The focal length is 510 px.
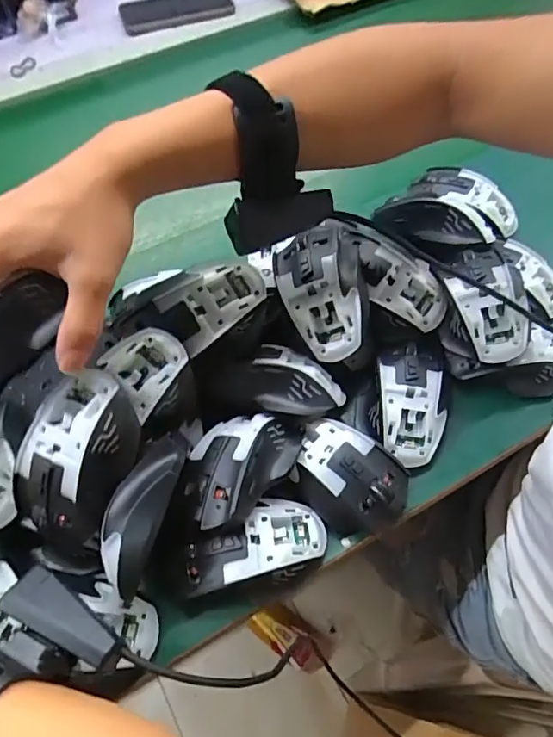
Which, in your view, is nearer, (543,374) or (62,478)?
(62,478)

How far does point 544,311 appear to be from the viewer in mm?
475

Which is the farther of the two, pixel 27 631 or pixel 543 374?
pixel 543 374

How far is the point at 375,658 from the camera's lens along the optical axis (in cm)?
98.8

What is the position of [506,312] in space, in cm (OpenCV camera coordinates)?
(18.9, -4.5, 41.5)

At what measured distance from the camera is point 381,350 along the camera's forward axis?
0.458 metres

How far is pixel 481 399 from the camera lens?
44.1 cm

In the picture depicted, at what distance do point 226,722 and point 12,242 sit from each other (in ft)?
3.360

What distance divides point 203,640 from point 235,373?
19.4cm

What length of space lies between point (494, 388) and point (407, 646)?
68.1 centimetres

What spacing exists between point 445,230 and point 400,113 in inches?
6.32

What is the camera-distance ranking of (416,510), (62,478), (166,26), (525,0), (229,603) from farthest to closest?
1. (525,0)
2. (166,26)
3. (416,510)
4. (229,603)
5. (62,478)

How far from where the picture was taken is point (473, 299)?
42.2cm

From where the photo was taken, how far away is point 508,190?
575 mm

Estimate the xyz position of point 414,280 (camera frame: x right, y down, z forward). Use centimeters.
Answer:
(12.0, -7.5, 44.4)

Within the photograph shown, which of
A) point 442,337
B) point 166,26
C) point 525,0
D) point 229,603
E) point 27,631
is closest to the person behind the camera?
point 27,631

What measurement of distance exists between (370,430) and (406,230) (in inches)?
8.16

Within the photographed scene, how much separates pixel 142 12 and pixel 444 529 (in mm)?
851

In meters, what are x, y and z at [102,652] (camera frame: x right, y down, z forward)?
(-0.093, 0.152, 0.270)

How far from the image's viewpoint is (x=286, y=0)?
84.1 centimetres

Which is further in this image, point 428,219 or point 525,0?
point 525,0

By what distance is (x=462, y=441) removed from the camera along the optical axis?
0.425 metres

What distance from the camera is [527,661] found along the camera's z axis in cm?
46.5
